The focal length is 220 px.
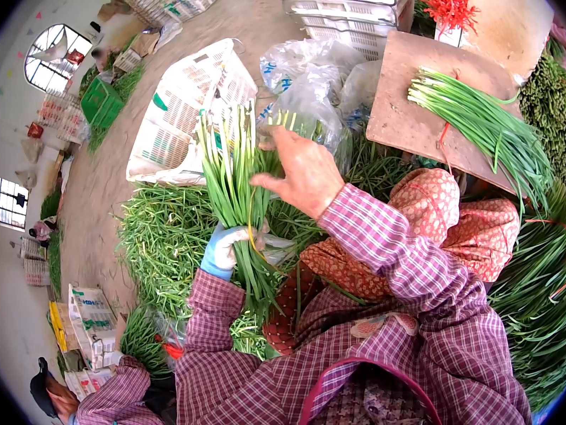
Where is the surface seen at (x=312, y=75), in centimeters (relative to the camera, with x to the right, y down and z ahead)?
(7.7, -36.0, 48.8)

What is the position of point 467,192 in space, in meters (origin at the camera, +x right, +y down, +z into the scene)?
(0.682, -0.069, 0.584)

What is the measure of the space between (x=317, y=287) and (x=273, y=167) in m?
0.331

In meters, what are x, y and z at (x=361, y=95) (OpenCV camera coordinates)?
(0.267, -0.395, 0.623)

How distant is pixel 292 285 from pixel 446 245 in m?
0.391

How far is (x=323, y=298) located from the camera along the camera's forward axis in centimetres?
44.1

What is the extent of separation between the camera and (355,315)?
1.186ft

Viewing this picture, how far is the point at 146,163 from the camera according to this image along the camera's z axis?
856mm

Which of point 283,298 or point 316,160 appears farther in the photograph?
point 283,298

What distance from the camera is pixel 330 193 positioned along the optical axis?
9.61 inches

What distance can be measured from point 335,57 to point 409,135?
1.992ft

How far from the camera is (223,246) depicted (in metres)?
0.328

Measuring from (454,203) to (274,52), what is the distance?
2.916ft

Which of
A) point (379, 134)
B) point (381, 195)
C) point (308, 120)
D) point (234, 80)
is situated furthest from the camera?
point (234, 80)

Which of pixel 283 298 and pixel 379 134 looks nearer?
pixel 379 134

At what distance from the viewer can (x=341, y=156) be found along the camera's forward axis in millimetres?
702

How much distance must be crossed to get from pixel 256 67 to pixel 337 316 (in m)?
1.247

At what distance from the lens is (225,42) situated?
2.269 feet

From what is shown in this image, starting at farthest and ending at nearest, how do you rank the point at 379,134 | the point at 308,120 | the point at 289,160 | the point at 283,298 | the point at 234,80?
the point at 234,80
the point at 308,120
the point at 283,298
the point at 379,134
the point at 289,160

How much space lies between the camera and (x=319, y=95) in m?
0.441

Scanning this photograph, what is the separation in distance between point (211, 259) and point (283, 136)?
0.745 feet

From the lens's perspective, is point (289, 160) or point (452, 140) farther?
point (452, 140)

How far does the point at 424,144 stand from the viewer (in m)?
0.353
